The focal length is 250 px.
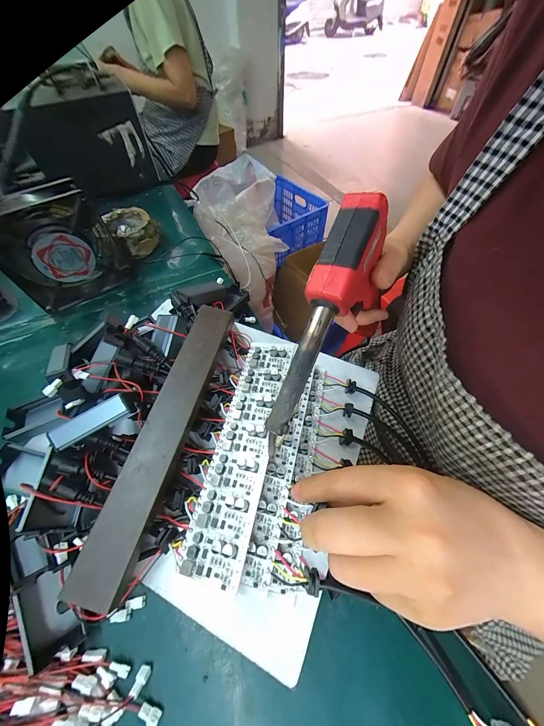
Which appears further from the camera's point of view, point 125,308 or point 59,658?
point 125,308

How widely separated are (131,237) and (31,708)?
1.483 feet

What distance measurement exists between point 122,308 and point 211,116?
1.191 m

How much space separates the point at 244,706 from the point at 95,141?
701 mm

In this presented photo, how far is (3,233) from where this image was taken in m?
0.262

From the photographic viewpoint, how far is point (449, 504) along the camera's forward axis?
0.390ft

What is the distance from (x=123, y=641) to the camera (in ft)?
0.577

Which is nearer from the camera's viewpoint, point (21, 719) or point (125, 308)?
point (21, 719)

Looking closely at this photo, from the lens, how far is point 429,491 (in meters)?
0.118

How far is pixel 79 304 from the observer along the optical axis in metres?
0.348

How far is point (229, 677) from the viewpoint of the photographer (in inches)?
6.55

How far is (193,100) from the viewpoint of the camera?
3.157 ft

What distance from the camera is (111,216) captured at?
401 millimetres

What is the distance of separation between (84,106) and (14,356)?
39.3cm

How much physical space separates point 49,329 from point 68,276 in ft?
0.237

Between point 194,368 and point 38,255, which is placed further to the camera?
point 38,255

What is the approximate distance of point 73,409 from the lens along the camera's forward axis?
21.6 cm

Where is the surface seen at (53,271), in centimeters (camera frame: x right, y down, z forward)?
(-26.3, -11.0, 30.6)

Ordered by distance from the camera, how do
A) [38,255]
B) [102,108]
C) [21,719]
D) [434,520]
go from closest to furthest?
[434,520], [21,719], [38,255], [102,108]

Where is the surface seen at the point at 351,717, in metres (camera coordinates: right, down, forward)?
(0.049, 0.217, 0.156)

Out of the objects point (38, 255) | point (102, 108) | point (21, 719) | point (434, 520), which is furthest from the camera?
point (102, 108)

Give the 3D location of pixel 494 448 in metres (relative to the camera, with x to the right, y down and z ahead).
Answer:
(0.124, 0.048, 0.142)

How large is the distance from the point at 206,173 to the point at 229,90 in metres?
1.671
